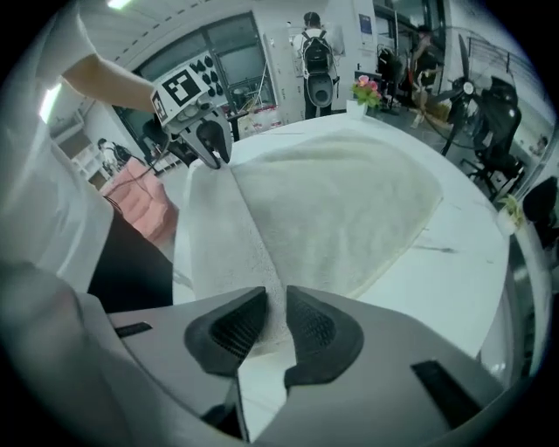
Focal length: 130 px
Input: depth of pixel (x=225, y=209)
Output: approximately 7.7 in
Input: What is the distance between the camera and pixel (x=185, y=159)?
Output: approximately 29.9 in
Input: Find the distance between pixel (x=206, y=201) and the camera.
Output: approximately 8.9 in
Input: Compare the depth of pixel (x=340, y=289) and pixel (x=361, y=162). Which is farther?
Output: pixel (x=361, y=162)
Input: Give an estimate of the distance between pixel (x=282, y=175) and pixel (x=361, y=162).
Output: approximately 6.4 in
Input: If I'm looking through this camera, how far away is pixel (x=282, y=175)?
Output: approximately 9.5 in
